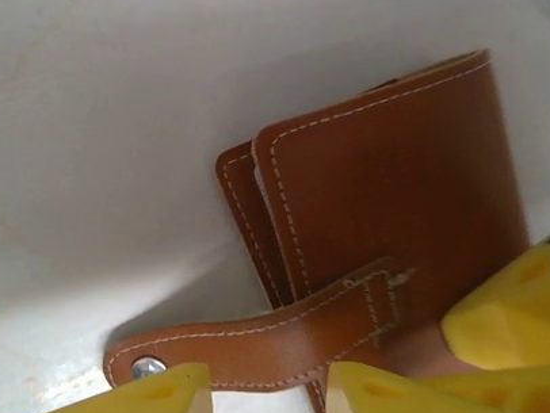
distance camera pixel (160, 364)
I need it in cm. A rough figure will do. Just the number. 14
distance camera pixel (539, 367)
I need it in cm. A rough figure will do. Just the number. 10
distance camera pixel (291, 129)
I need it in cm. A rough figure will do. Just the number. 12
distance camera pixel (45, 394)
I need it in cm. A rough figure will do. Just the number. 14
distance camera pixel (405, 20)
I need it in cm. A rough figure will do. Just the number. 15
